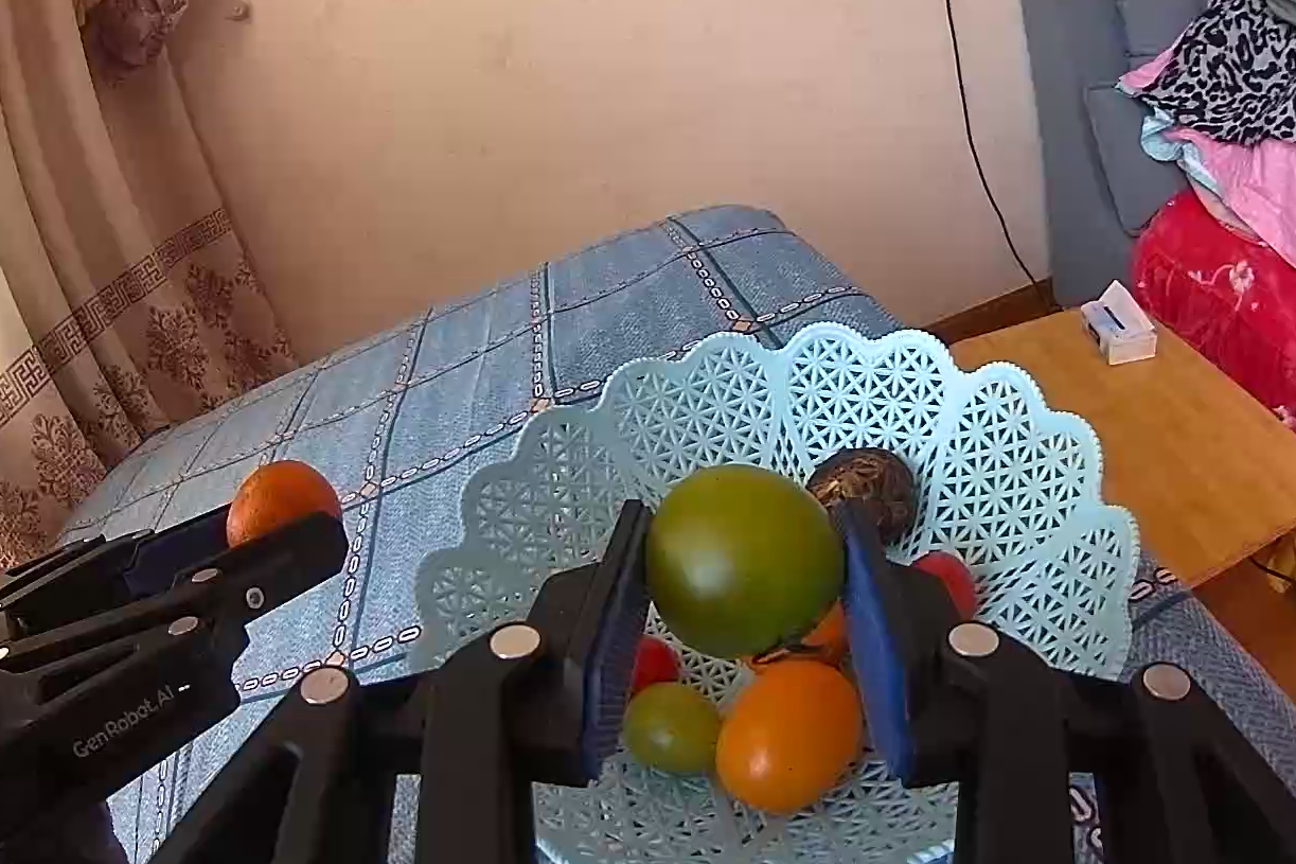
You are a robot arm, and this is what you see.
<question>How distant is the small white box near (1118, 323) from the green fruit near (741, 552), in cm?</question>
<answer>about 105.8 cm</answer>
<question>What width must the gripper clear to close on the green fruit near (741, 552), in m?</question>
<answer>about 0.033 m</answer>
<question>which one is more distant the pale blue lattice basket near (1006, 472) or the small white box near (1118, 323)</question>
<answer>the small white box</answer>
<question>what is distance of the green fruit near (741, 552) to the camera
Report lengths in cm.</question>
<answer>about 10.1 cm</answer>
